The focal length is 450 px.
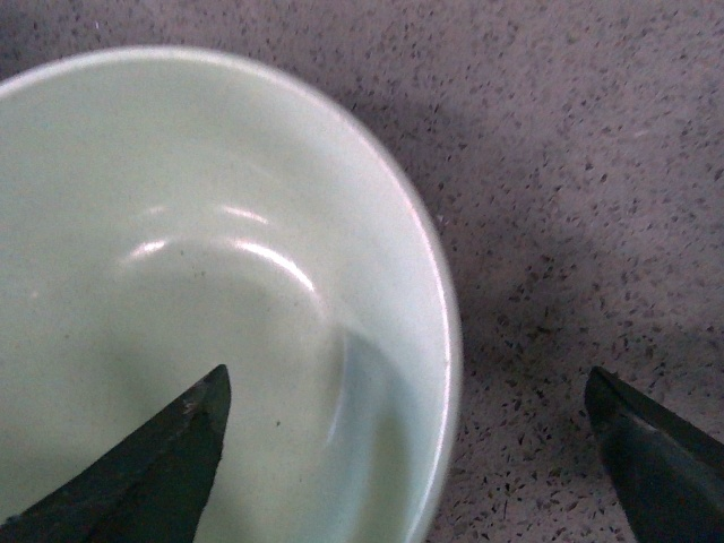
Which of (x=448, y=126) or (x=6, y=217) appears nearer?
(x=6, y=217)

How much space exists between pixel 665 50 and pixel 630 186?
0.050 m

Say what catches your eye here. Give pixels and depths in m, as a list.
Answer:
- green bowl (204,283): 0.135 m

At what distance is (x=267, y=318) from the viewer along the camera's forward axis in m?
0.131

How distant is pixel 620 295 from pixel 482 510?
0.071 metres

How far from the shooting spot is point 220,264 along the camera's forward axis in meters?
0.135

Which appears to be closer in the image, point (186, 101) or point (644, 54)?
point (186, 101)

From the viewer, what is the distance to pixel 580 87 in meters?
0.143

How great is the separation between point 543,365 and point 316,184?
0.080 meters

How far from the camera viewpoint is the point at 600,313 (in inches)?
5.03

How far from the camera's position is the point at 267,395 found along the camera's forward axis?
0.413 feet

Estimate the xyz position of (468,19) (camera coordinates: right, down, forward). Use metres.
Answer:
(0.036, -0.088, 0.152)

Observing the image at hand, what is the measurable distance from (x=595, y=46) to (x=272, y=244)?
0.123 m

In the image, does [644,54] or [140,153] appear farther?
[644,54]

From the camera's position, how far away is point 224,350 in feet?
0.426

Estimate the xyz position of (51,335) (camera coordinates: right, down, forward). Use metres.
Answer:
(-0.093, 0.017, 0.133)

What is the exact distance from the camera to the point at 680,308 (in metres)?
0.127

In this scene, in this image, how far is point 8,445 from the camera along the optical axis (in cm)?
12.7
